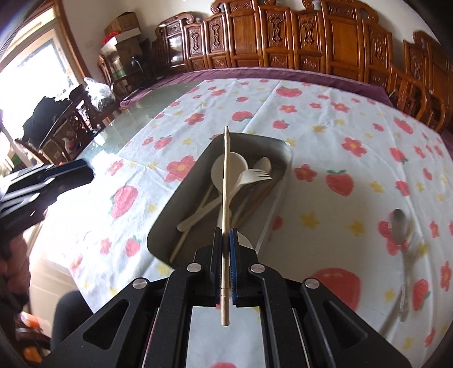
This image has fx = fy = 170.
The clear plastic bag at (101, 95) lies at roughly 123.7 cm from the camera.
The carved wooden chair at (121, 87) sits 122.3 cm from the camera.
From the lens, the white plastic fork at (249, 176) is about 22.8 cm away.
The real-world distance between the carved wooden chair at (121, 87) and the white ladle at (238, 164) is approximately 169.1 cm.
